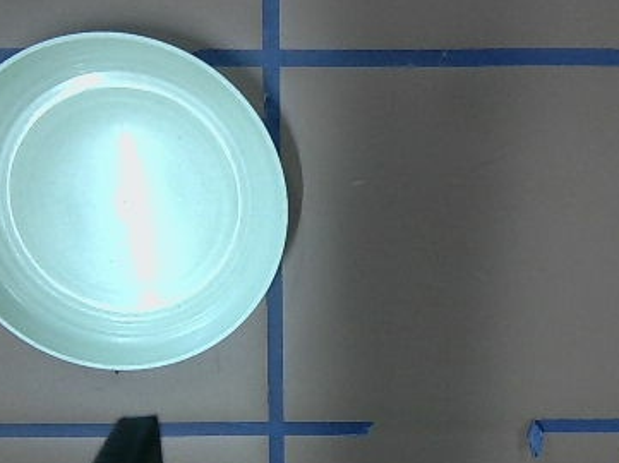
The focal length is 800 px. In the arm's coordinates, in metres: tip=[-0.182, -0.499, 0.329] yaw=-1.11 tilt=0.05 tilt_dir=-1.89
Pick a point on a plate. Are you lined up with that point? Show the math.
Plate: at (114, 194)
Where the gripper would land: (355, 171)
Gap right in the picture ≈ -0.143 m
Gap up in the picture ≈ -0.009 m
Picture right, in the arm's axes = (cos(yaw), sin(yaw)) = (cos(-1.11), sin(-1.11)) = (0.445, -0.896)
Picture up, in the arm's axes = (-sin(yaw), cos(yaw)) = (0.896, 0.445)
Move = gap right × picture right + gap up × picture up = -0.143 × (0.445, -0.896) + (-0.009) × (0.896, 0.445) = (-0.072, 0.124) m
Goal = tip + move = (-0.182, -0.499) + (-0.072, 0.124) = (-0.254, -0.375) m
Distance to move = √((-0.072)² + 0.124²) = 0.143 m
Lined up (within 0.02 m)? 0.143 ≥ 0.02, so no
